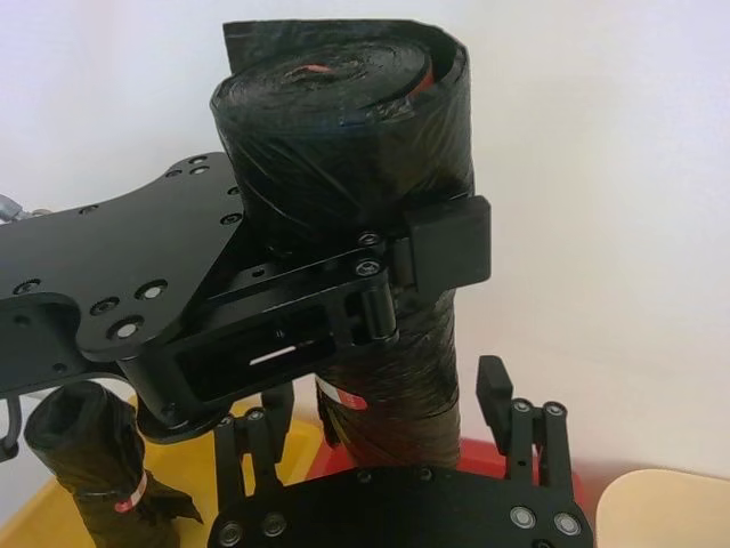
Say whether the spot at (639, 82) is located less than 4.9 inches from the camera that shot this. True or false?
False.

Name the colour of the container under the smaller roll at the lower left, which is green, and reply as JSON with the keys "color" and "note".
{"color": "yellow", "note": "The container at the lower left is yellow, not green."}

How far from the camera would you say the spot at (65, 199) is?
13.4 inches.

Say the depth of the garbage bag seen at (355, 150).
3.0 inches.

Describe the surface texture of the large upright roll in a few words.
Shiny, wrinkled plastic

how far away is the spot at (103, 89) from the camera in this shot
11.1 inches.

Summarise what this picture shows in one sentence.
Black robotic grippers are around a large roll of black plastic in front of a pale wall, with a smaller black roll and several coloured containers below.

